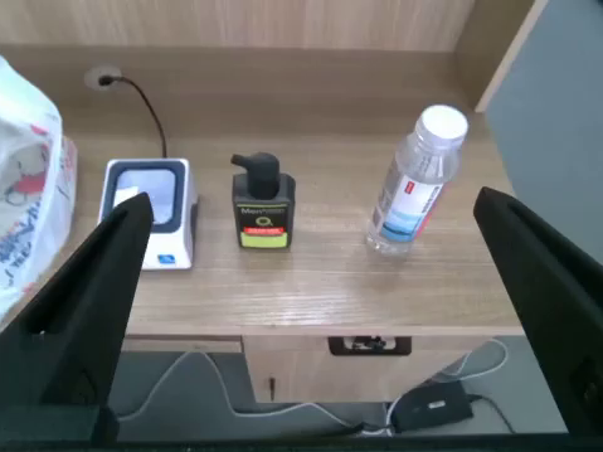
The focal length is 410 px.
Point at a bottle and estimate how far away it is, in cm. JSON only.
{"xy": [262, 186], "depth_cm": 40.5}
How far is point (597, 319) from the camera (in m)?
0.073
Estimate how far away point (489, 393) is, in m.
1.135
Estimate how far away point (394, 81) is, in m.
0.654
